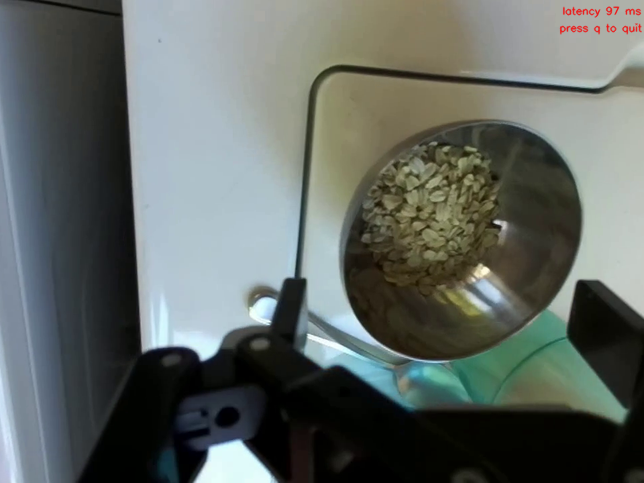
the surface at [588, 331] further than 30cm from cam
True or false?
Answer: False.
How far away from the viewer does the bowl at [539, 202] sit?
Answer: 24.5cm.
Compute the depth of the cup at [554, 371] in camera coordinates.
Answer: 24.1cm.
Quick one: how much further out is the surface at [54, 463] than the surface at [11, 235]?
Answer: 6.1cm.
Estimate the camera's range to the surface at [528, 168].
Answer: 23.8cm.
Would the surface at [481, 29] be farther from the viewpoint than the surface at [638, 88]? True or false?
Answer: False.
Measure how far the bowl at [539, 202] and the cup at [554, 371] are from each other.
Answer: 8.6cm.
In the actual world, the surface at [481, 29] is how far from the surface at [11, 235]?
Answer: 26.1cm.
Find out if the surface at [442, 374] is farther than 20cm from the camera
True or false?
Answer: True.
